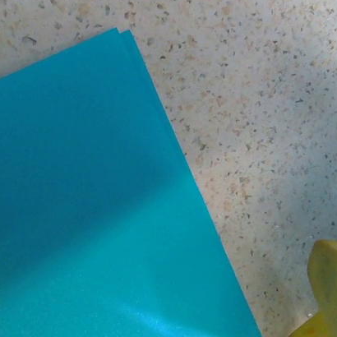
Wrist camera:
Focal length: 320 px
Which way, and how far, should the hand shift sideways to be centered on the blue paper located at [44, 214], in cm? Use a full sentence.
The TCP must translate sideways to align with the blue paper located at [44, 214], by 3.6 centimeters left.
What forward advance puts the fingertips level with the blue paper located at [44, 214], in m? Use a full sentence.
Projected onto the approach axis, the distance from the fingertips to the blue paper located at [44, 214] comes to 0.021 meters.
